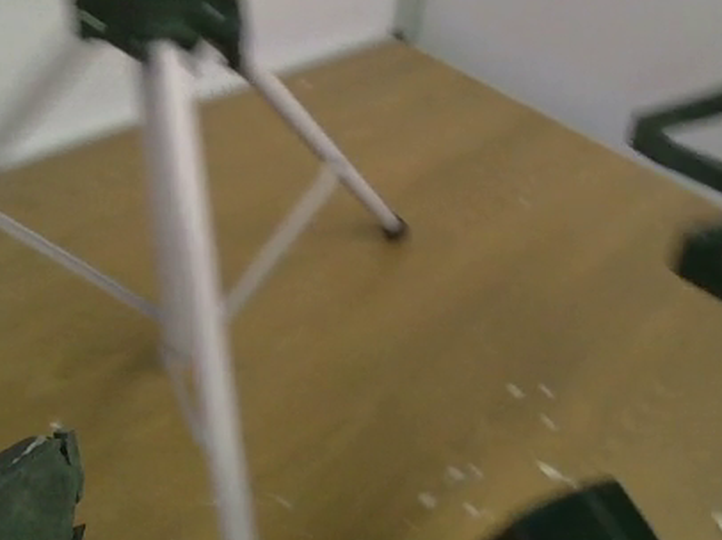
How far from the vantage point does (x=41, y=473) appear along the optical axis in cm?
8.9

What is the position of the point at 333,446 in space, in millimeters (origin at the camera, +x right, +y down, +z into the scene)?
(-16, 106, 430)

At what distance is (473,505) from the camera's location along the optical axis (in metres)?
0.411

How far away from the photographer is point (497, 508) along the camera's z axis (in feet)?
1.348

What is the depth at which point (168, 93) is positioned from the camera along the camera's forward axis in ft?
0.869

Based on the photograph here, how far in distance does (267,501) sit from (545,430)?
0.181 m

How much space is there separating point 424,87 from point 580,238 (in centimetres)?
27.8

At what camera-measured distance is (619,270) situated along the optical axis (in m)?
0.581

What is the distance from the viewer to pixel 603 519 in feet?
0.631

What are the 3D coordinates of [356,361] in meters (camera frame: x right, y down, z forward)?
(-0.002, 0.062, 0.481)

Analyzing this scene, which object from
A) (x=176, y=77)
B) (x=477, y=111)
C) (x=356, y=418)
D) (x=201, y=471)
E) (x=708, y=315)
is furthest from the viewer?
(x=477, y=111)

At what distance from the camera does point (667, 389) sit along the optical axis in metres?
0.490

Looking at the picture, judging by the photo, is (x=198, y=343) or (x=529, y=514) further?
(x=198, y=343)

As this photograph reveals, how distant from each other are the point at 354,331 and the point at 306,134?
161 millimetres

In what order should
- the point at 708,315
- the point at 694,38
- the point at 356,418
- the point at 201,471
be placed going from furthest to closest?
the point at 694,38, the point at 708,315, the point at 356,418, the point at 201,471

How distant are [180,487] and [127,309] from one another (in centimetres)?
14.5

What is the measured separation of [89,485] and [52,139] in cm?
35.7

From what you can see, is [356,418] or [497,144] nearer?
[356,418]

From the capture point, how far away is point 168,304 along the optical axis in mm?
391

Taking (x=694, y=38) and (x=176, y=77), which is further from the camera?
(x=694, y=38)

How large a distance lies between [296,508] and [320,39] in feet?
1.924

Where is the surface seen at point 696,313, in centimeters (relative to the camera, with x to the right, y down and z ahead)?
(27.1, 3.5, 55.2)

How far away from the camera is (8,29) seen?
21.86 inches
